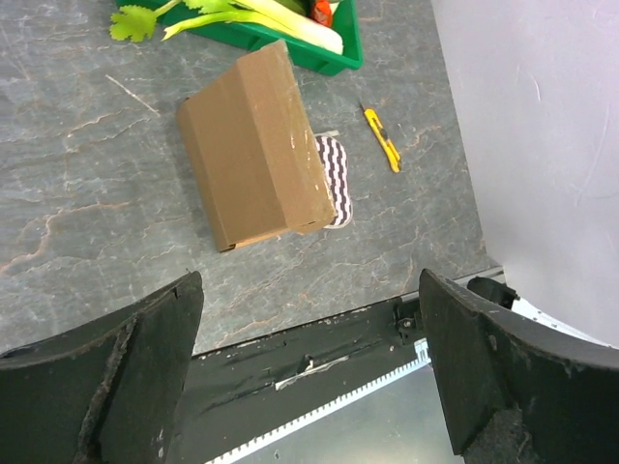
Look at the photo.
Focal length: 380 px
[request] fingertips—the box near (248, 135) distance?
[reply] 27.1 cm
